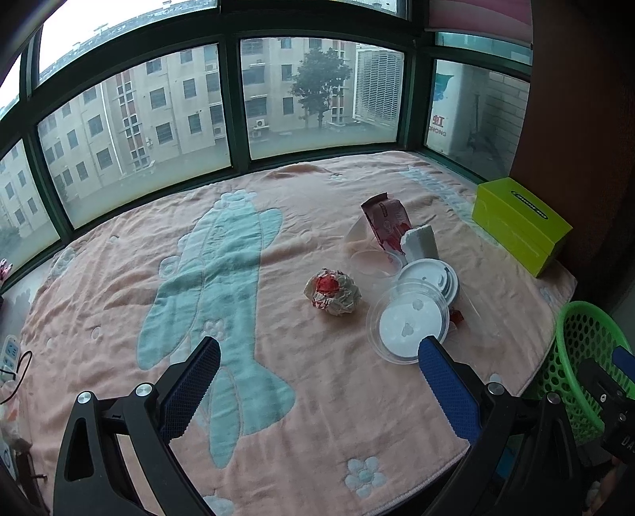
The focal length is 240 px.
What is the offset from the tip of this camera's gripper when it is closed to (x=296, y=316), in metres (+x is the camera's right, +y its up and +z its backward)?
(-0.025, -0.023, -0.171)

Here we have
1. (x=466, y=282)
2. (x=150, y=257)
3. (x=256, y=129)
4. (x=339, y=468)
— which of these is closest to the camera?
(x=339, y=468)

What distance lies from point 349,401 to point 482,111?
1.314 meters

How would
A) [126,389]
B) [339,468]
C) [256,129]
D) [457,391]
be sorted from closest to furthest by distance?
[457,391] < [339,468] < [126,389] < [256,129]

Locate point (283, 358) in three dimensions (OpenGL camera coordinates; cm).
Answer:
(-3.7, -9.9, -26.0)

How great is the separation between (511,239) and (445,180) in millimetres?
316

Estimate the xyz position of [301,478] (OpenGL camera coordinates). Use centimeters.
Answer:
(-1.4, -19.2, -16.4)

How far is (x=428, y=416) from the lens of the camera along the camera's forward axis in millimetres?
202

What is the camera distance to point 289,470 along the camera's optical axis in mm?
170

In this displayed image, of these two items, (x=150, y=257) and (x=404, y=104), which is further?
(x=404, y=104)

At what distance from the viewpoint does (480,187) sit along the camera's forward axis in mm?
406

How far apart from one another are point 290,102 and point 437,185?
48.3 centimetres

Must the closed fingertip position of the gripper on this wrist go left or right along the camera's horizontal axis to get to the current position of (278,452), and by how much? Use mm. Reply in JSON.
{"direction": "left", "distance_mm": 37}

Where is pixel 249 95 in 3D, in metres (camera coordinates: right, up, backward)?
(-0.182, 0.473, -0.518)

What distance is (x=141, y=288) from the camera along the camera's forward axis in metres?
0.330

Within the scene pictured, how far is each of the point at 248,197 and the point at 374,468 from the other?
546mm

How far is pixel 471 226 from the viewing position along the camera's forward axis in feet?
1.457

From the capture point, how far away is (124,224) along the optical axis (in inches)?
18.68

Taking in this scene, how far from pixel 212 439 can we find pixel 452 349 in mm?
290

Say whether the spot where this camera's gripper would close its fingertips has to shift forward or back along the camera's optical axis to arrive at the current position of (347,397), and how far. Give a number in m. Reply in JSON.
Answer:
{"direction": "forward", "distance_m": 0.095}

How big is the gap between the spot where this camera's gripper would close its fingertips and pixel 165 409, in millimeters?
88

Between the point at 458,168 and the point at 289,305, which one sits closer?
the point at 289,305

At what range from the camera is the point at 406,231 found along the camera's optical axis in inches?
14.07

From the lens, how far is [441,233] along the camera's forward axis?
42.5 centimetres

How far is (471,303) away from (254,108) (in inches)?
26.91

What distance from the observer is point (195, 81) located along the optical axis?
0.428 metres

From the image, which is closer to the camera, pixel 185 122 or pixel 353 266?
pixel 353 266
